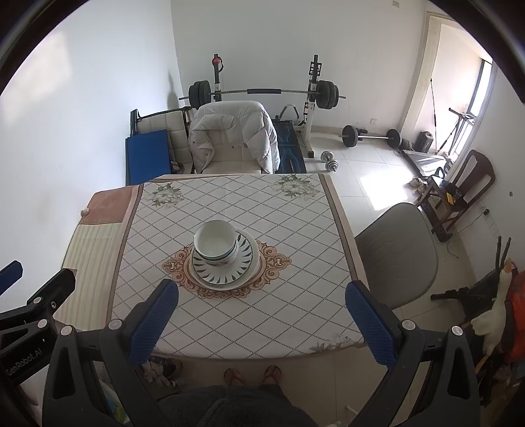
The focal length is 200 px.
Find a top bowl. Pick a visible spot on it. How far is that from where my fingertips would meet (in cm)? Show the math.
Where the fingertips would meet: pixel (262, 278), depth ≈ 12.9 cm
Top bowl: pixel (214, 239), depth ≈ 54.0 cm
Forward = object depth - fingertip depth = 54.0 - 12.9 = 41.1 cm
Right of the fingertips ≈ -12.8 cm
Down from the fingertips ≈ 0.8 cm
Straight-line distance = sqrt(forward^2 + right^2 + down^2) = sqrt(41.1^2 + (-12.8)^2 + 0.8^2) = 43.1 cm
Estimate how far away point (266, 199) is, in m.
0.764
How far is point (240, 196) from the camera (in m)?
0.775
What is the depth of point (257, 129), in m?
1.167
